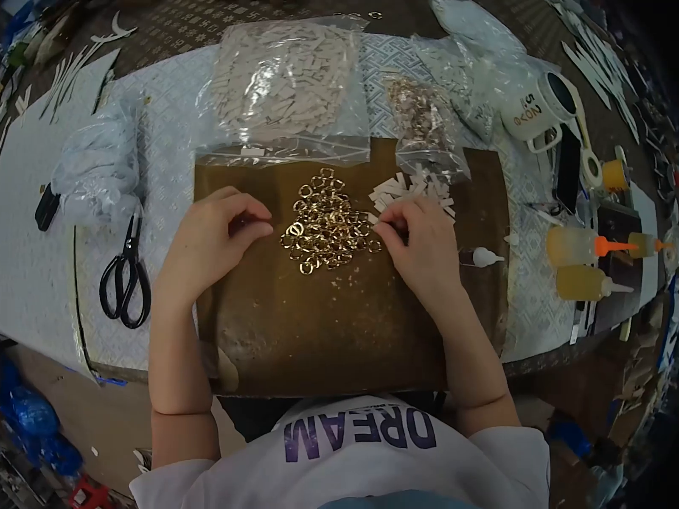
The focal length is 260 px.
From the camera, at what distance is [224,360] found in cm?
30.1

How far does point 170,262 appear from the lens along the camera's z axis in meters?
0.207

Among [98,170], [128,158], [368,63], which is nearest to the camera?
[98,170]

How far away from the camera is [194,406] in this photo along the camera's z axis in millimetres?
250

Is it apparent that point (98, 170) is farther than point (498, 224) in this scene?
No

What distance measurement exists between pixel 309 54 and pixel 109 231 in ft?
1.345

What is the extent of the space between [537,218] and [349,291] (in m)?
0.370

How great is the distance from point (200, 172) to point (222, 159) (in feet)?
0.125

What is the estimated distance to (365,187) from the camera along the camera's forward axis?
0.321 m

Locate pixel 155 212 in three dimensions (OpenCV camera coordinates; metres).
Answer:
(-0.254, -0.061, 0.296)

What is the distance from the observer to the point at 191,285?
0.693ft

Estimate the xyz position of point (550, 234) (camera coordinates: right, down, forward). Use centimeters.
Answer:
(40.6, -4.2, 37.7)

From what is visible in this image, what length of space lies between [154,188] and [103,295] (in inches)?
7.44

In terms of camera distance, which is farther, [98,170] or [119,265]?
[119,265]

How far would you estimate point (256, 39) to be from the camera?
0.291 metres

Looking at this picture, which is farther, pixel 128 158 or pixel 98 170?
pixel 128 158

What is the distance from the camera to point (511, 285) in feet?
1.173

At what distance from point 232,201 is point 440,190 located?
260mm

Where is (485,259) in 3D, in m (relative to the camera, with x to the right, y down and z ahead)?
(0.178, 0.004, 0.282)

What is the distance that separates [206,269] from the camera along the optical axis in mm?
215

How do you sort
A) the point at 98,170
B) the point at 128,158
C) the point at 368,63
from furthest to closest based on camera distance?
the point at 368,63 → the point at 128,158 → the point at 98,170

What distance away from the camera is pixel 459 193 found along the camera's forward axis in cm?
33.9

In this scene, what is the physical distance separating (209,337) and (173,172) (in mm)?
234
